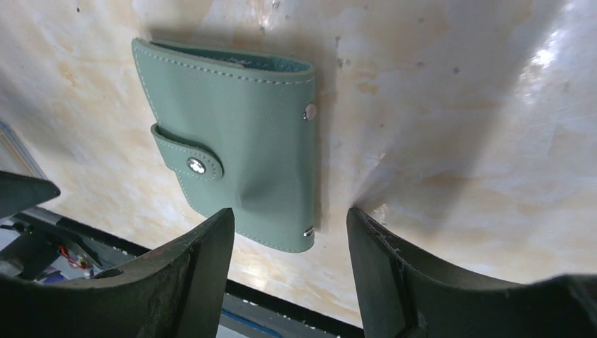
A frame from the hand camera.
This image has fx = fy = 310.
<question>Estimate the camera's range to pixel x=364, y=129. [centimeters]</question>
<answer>11.4</answer>
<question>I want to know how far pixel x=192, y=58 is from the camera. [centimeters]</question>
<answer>10.7</answer>
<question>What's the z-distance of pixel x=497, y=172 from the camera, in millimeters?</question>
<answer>104</answer>
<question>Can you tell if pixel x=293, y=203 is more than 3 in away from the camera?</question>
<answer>Yep</answer>
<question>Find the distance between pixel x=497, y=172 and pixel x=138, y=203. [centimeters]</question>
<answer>25.6</answer>
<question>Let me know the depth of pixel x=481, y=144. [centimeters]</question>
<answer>9.9</answer>
